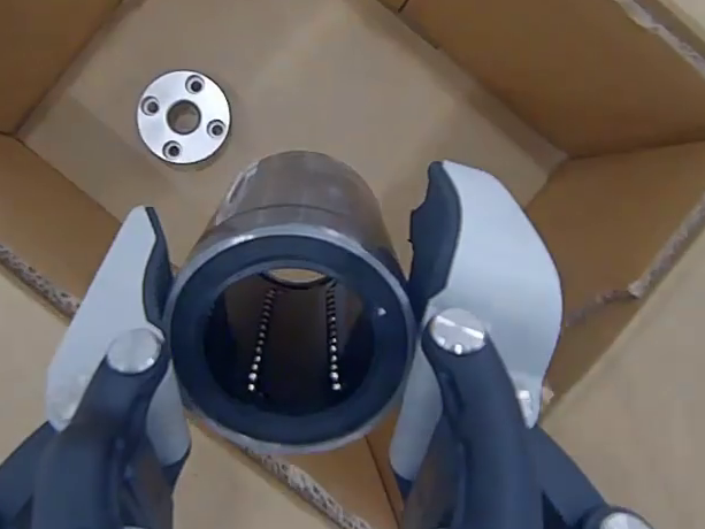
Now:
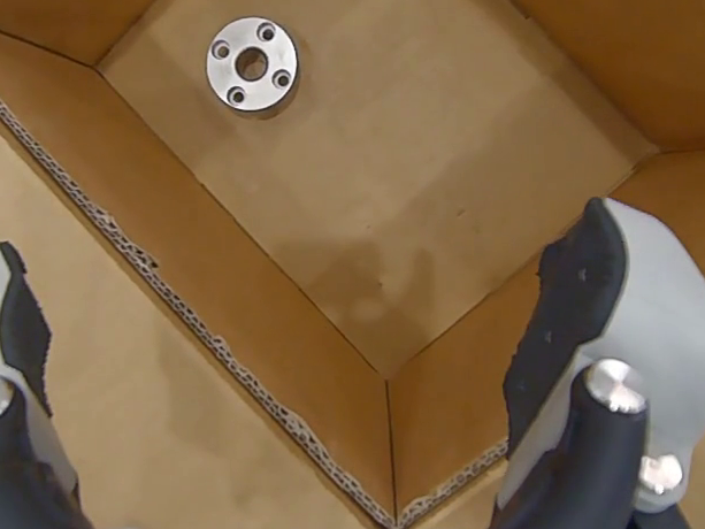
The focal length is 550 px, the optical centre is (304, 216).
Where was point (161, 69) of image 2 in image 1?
[88, 131]
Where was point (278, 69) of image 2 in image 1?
[212, 119]
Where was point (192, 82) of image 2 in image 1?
[123, 140]
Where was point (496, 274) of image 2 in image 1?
hidden
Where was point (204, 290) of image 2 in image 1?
hidden
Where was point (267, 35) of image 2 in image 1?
[196, 86]
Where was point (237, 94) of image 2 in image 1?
[172, 148]
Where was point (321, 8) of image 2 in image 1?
[244, 56]
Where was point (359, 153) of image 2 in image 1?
hidden
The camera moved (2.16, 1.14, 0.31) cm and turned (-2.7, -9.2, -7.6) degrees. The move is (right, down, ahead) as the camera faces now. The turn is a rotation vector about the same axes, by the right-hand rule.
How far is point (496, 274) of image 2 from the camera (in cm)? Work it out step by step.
Match in image 1: hidden, so can't triangulate
Estimated depth ≈ 34.3 cm
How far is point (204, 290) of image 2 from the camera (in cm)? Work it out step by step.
Match in image 1: hidden, so can't triangulate
Estimated depth ≈ 24.1 cm
